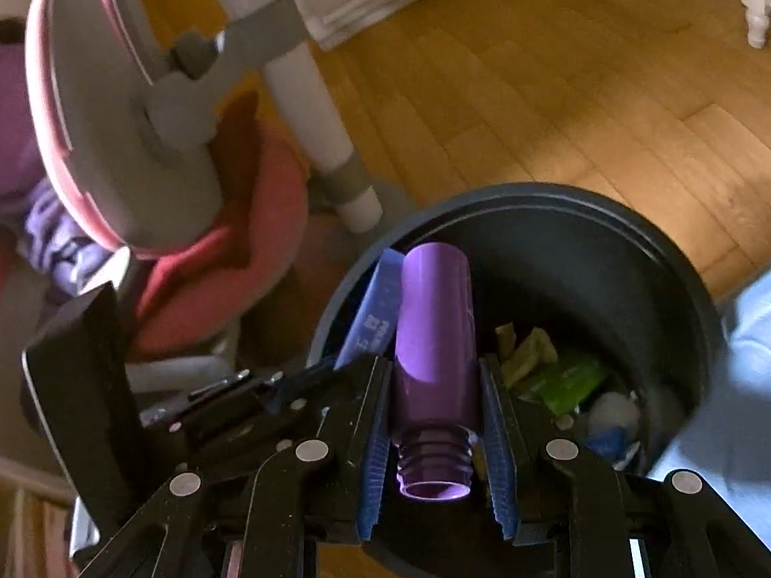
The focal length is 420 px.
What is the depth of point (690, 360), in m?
0.234
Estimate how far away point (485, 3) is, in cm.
131.1
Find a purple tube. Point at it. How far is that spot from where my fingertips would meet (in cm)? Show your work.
Where the fingertips would meet: at (431, 386), depth ≈ 12.9 cm
Purple tube: at (435, 412), depth ≈ 10.4 cm
Forward = object depth − fingertip depth = 10.4 − 12.9 = -2.5 cm
Right of the fingertips ≈ 0.1 cm
Down from the fingertips ≈ 0.0 cm
Distance = √(forward² + right² + down²) = √((-2.5)² + 0.1² + 0.0²) = 2.5 cm
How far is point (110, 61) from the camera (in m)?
0.300
